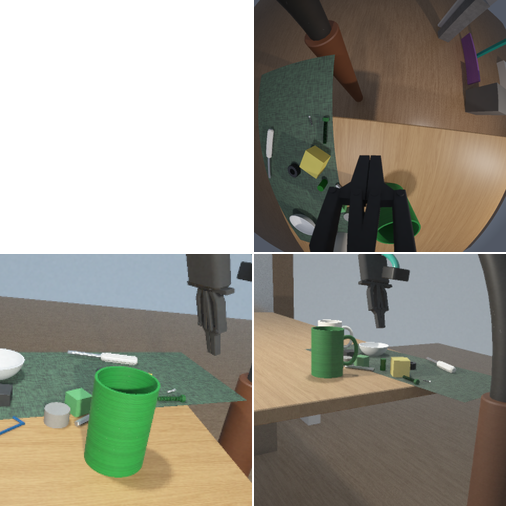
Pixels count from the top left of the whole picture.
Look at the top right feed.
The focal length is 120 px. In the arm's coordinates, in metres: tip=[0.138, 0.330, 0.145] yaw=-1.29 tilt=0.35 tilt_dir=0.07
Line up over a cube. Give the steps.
Cube: pixel (314, 161)
Where the gripper would land: (370, 136)
Gap right in the image: about -0.104 m
Gap up in the image: about -0.041 m
Image right, in the arm's axes = (cos(yaw), sin(yaw)) = (cos(-1.29), sin(-1.29)) = (0.277, -0.961)
Image up, in the arm's axes = (-sin(yaw), cos(yaw)) = (0.961, 0.277)
Move = gap right * image right + gap up * image up = -0.104 * (0.277, -0.961) + (-0.041) * (0.961, 0.277) = (-0.068, 0.089) m
Target = tip + move = (0.138, 0.330) + (-0.068, 0.089) = (0.070, 0.419) m
Length of the move = sqrt((-0.068)^2 + 0.089^2) = 0.112 m
Lined up to begin with (within 0.02 m)? 0.112 >= 0.02, so no
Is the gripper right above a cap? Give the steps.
Cap: pixel (322, 185)
Where the gripper would land: (370, 136)
Gap right in the image: about -0.105 m
Gap up in the image: about -0.103 m
Image right, in the arm's axes = (cos(yaw), sin(yaw)) = (cos(-1.29), sin(-1.29)) = (0.277, -0.961)
Image up, in the arm's axes = (-sin(yaw), cos(yaw)) = (0.961, 0.277)
Move = gap right * image right + gap up * image up = -0.105 * (0.277, -0.961) + (-0.103) * (0.961, 0.277) = (-0.128, 0.072) m
Target = tip + move = (0.138, 0.330) + (-0.128, 0.072) = (0.010, 0.402) m
Length of the move = sqrt((-0.128)^2 + 0.072^2) = 0.147 m
Lined up (within 0.02 m)? 0.147 >= 0.02, so no
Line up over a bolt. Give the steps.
Bolt: pixel (325, 129)
Where the gripper would land: (370, 136)
Gap right in the image: about -0.090 m
Gap up in the image: about 0.015 m
Image right, in the arm's axes = (cos(yaw), sin(yaw)) = (cos(-1.29), sin(-1.29)) = (0.277, -0.961)
Image up, in the arm's axes = (-sin(yaw), cos(yaw)) = (0.961, 0.277)
Move = gap right * image right + gap up * image up = -0.090 * (0.277, -0.961) + 0.015 * (0.961, 0.277) = (-0.011, 0.091) m
Target = tip + move = (0.138, 0.330) + (-0.011, 0.091) = (0.127, 0.421) m
Length of the move = sqrt((-0.011)^2 + 0.091^2) = 0.092 m
Lined up to begin with (within 0.02 m)? 0.092 >= 0.02, so no
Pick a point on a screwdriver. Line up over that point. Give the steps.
Screwdriver: pixel (269, 148)
Where the gripper would land: (370, 136)
Gap right in the image: about -0.262 m
Gap up in the image: about -0.034 m
Image right, in the arm's axes = (cos(yaw), sin(yaw)) = (cos(-1.29), sin(-1.29)) = (0.277, -0.961)
Image up, in the arm's axes = (-sin(yaw), cos(yaw)) = (0.961, 0.277)
Move = gap right * image right + gap up * image up = -0.262 * (0.277, -0.961) + (-0.034) * (0.961, 0.277) = (-0.105, 0.242) m
Target = tip + move = (0.138, 0.330) + (-0.105, 0.242) = (0.033, 0.572) m
Length of the move = sqrt((-0.105)^2 + 0.242^2) = 0.264 m
Lined up to begin with (within 0.02 m)? 0.264 >= 0.02, so no
